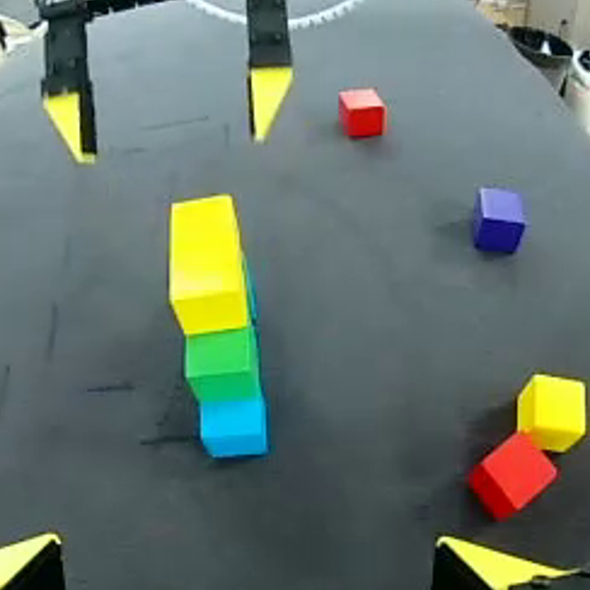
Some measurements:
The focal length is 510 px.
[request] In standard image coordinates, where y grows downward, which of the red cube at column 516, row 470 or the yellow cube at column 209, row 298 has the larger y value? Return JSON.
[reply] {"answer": "the red cube"}
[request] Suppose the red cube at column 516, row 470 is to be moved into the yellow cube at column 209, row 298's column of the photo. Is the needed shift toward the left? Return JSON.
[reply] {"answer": "yes"}
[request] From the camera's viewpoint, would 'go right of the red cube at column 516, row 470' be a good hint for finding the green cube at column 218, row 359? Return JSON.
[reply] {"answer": "no"}
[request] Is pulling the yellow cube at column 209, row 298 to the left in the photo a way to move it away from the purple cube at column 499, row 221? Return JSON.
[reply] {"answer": "yes"}
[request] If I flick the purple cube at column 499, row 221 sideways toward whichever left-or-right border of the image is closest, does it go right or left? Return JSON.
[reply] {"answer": "right"}
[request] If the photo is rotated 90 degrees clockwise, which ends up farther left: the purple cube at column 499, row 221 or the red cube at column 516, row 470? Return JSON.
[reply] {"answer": "the red cube"}
